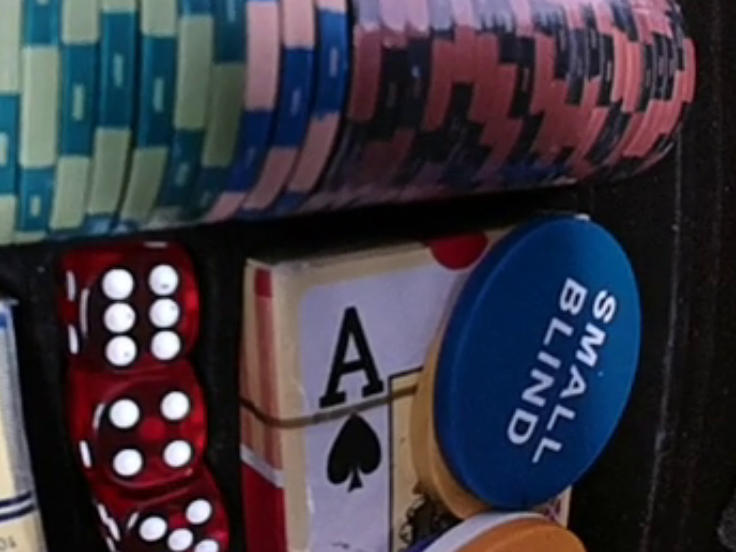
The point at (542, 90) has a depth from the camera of nine centimetres.
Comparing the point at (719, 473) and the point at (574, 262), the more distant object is the point at (719, 473).
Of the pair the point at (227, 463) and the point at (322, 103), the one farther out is the point at (227, 463).
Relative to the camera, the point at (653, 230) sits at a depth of twelve centimetres.
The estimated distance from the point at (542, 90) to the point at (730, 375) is eight centimetres.
